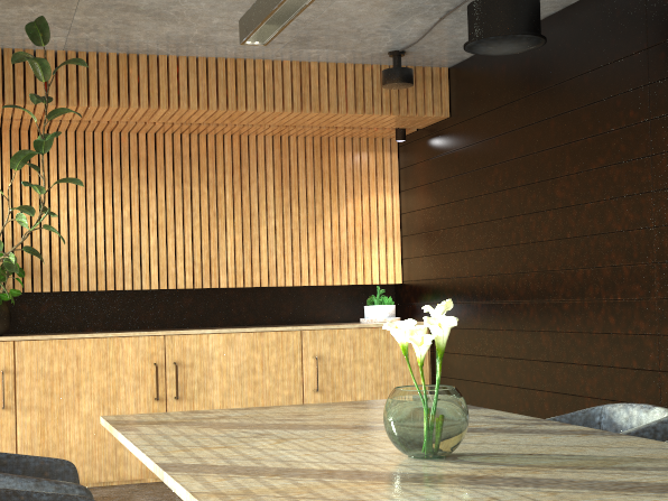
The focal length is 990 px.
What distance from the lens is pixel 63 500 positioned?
130 inches

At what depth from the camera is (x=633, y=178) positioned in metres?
6.40

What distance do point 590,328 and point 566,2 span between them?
2252mm

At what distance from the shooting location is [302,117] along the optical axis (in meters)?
8.51

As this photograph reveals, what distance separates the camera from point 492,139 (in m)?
8.09

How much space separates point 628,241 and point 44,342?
458cm

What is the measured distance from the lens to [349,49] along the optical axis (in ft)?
26.4

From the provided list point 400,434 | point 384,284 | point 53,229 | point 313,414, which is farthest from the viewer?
point 384,284

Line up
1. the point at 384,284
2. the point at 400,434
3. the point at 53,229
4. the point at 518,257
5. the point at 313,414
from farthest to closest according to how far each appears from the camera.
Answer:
the point at 384,284 > the point at 518,257 > the point at 53,229 > the point at 313,414 > the point at 400,434

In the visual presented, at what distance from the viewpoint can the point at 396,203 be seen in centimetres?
980

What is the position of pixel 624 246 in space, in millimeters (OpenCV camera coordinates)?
(1856, -26, 6490)

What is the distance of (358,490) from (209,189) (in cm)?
657

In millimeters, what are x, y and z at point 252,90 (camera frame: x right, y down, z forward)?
(-670, -1315, 8180)

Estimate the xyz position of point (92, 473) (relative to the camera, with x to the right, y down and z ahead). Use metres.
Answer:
(-2.00, 1.84, 8.07)

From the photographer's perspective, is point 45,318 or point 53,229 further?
point 45,318

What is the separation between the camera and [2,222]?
871 centimetres

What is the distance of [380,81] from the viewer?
863cm

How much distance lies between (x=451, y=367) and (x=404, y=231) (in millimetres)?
1567

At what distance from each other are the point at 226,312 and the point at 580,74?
4034 mm

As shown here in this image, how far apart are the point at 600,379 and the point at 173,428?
3425 millimetres

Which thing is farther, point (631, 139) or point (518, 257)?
point (518, 257)

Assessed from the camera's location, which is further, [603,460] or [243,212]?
[243,212]

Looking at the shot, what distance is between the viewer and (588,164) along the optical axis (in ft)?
22.5
